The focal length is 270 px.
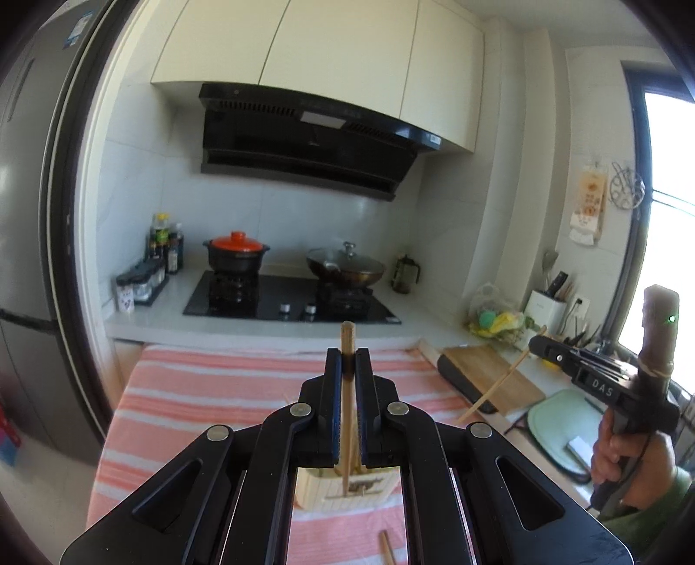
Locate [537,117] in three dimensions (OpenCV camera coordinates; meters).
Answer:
(0.832, -0.736, 0.761)

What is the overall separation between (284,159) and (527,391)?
117.7 centimetres

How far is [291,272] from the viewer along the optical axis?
1258 millimetres

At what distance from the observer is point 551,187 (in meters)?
0.773

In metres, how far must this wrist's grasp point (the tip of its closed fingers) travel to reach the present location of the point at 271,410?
0.484

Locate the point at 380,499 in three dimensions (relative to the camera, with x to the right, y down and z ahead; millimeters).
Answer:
(58, 346, 337)

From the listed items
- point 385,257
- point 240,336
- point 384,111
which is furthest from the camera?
point 385,257

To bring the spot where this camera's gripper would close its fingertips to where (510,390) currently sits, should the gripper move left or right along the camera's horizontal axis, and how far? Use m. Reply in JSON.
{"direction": "right", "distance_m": 0.457}

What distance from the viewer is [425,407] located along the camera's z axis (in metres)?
0.617

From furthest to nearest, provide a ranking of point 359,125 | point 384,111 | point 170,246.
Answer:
point 170,246
point 359,125
point 384,111

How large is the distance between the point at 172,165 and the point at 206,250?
1.419 feet

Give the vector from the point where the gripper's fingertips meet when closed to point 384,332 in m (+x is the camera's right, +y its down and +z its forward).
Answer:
(0.130, 0.115, 0.751)

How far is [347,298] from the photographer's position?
1.024 m

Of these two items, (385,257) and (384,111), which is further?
(385,257)

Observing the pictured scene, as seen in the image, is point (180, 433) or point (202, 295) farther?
point (202, 295)

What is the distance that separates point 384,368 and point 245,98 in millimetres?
939

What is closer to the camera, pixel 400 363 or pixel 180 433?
pixel 180 433

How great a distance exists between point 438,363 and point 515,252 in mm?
595

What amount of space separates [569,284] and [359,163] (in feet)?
3.311

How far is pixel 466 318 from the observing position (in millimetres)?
1054

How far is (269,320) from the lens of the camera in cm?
80.0

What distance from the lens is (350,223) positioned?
1.278 m

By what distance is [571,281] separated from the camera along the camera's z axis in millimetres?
805

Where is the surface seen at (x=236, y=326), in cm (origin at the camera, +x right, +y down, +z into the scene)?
(-31.5, 11.1, 72.4)

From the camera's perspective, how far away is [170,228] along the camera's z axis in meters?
0.958

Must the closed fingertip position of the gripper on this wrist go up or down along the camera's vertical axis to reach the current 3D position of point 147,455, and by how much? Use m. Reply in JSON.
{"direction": "down", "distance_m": 0.264}

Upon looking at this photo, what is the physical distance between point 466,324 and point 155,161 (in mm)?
1447
